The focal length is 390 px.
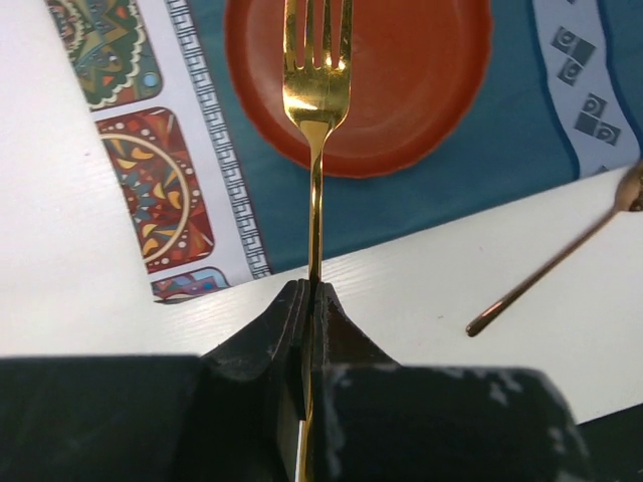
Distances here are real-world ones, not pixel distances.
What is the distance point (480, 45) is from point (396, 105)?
67mm

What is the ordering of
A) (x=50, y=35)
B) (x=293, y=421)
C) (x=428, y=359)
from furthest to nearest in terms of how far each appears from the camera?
1. (x=428, y=359)
2. (x=50, y=35)
3. (x=293, y=421)

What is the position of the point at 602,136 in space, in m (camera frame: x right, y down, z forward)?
(0.199, -0.078, 0.280)

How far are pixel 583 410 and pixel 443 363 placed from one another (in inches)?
5.64

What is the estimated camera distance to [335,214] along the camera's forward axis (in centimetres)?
28.1

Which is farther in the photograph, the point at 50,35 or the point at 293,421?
the point at 50,35

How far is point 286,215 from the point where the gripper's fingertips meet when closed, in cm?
13.7

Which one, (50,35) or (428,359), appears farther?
(428,359)

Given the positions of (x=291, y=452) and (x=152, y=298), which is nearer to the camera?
(x=291, y=452)

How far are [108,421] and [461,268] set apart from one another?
0.306 metres

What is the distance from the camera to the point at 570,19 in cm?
27.5

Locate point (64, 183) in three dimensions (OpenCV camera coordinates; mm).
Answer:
(-183, -43, 272)

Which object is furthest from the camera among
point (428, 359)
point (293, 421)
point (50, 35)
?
point (428, 359)

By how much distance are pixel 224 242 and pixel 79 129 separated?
0.408 ft

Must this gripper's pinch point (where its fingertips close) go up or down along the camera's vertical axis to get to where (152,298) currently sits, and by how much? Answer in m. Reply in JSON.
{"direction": "down", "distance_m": 0.024}

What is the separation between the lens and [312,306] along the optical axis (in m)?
0.118

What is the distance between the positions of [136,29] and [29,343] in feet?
0.790

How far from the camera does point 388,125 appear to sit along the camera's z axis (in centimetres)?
27.6

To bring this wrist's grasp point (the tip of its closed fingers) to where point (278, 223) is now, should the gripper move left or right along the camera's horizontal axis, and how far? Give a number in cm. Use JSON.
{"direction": "left", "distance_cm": 2.9}

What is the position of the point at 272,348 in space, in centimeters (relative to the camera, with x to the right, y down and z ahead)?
(-1.1, 2.2, 8.3)

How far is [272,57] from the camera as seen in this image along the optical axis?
0.261m

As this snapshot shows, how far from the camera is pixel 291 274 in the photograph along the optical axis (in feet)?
0.983

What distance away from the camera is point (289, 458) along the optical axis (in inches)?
3.21

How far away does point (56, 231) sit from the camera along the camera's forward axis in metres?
0.278

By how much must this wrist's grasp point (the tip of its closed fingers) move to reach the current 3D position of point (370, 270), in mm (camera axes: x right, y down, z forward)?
(39, 4, 155)

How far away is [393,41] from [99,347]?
0.311 m

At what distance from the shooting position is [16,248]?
0.914 feet
